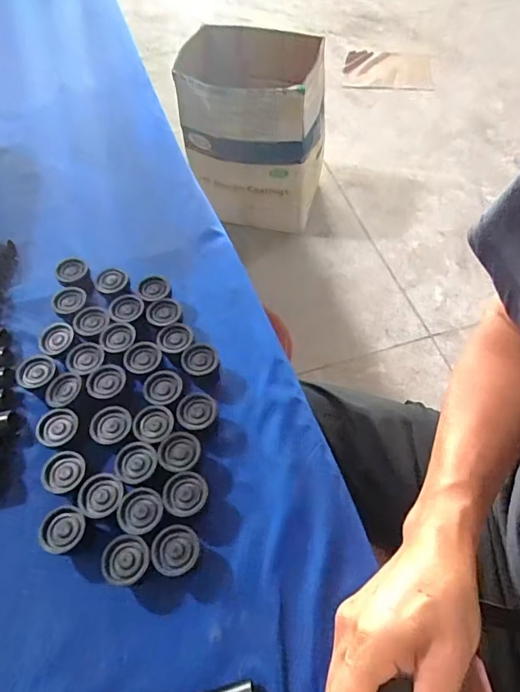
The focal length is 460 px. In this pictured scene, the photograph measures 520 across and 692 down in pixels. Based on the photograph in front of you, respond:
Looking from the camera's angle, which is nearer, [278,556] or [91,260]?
[278,556]

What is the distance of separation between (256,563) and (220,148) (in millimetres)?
1199

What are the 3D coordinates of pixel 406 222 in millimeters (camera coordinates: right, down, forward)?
(485, -407, 1498)

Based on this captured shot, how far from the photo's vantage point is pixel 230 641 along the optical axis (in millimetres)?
334

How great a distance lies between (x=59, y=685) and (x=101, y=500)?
127mm

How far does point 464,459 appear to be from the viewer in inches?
12.81

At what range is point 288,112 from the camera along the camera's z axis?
1.131m

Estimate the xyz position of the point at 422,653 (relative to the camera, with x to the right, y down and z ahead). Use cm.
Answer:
(9.3, 17.7, 25.4)

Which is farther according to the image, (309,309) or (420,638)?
(309,309)

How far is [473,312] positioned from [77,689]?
4.427 feet

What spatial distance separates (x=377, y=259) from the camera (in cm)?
145.0

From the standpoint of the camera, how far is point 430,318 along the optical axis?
1311 millimetres

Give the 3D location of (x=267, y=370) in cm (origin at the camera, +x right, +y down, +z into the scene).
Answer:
(0.8, 2.5, 46.1)

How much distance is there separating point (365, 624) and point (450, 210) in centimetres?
151.6

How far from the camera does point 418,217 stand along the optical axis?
1509 millimetres

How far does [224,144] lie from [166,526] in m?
1.170

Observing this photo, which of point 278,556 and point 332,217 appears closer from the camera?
point 278,556

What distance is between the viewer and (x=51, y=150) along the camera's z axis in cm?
66.8

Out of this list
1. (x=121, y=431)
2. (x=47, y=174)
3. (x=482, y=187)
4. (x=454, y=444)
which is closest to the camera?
(x=454, y=444)

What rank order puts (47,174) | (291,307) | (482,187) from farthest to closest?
(482,187)
(291,307)
(47,174)

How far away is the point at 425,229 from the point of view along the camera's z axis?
1.491 meters

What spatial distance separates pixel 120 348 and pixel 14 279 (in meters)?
0.184

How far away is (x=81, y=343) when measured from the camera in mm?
449
